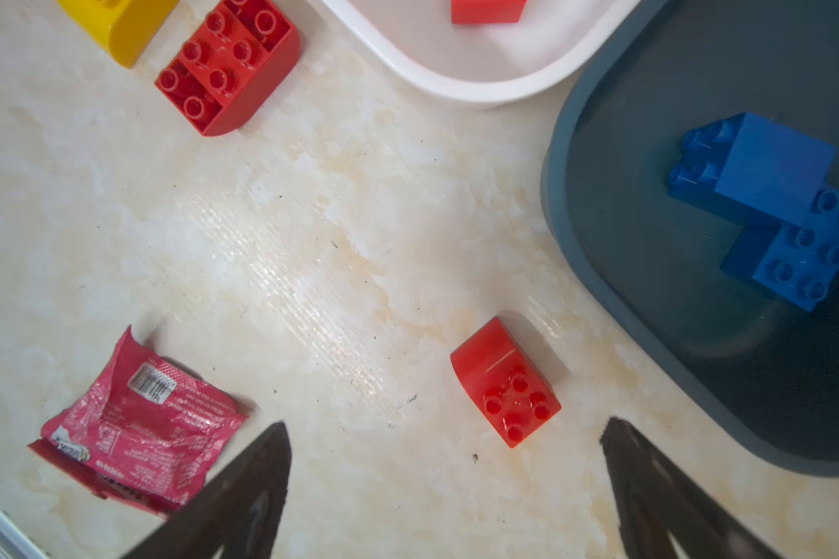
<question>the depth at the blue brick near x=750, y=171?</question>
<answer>140 mm</answer>
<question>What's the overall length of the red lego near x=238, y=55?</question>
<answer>62 mm</answer>
